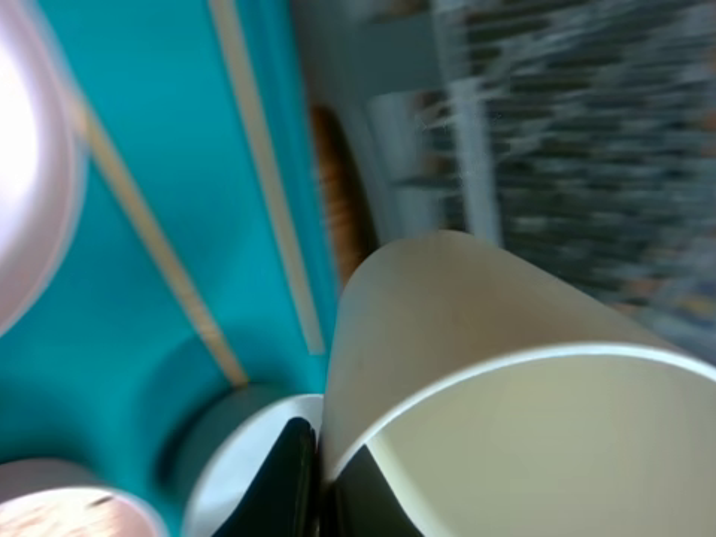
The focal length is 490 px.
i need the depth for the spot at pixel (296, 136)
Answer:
Around 0.270 m.
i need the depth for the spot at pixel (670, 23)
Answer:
Around 0.509 m.
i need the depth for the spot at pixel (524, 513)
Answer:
Around 0.130 m.
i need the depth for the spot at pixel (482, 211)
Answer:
Around 0.249 m.
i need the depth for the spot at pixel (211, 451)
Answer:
Around 0.253 m.
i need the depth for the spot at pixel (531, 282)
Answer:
Around 0.106 m.
